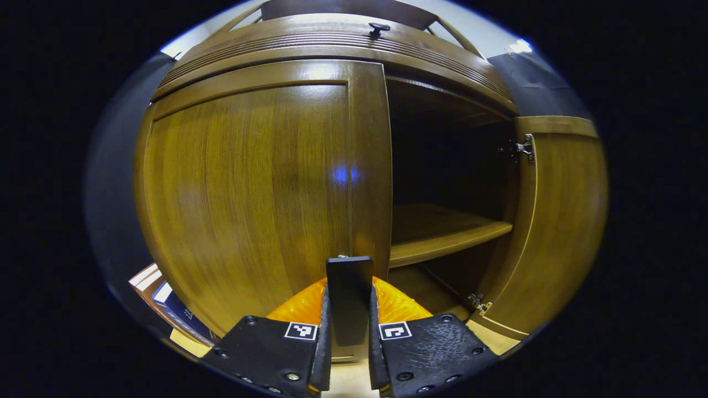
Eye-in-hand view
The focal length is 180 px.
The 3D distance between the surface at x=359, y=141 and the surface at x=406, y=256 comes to 4.9 inches.
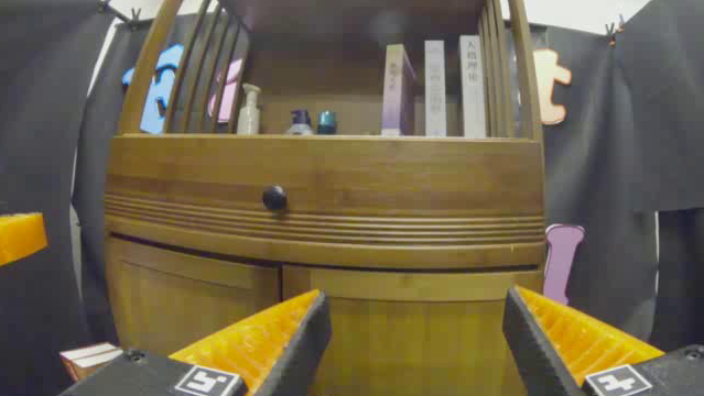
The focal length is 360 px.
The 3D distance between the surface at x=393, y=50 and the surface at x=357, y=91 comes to 5.9 inches.
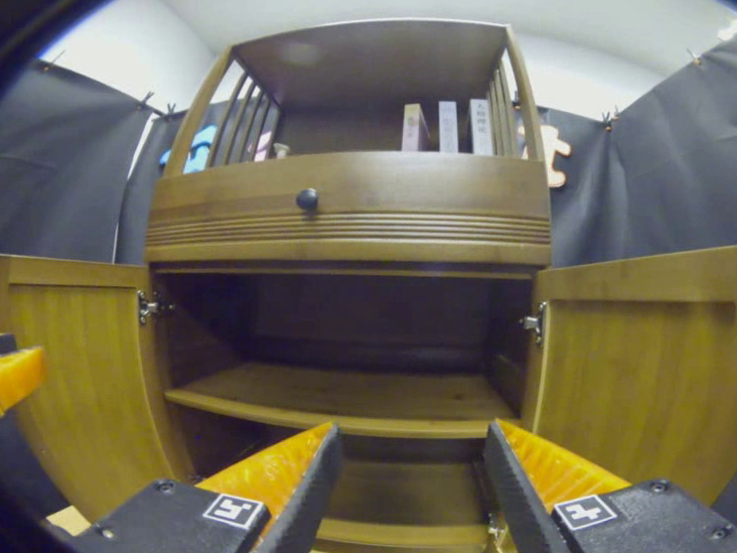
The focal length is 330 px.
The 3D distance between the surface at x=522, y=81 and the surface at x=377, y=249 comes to 15.9 inches.
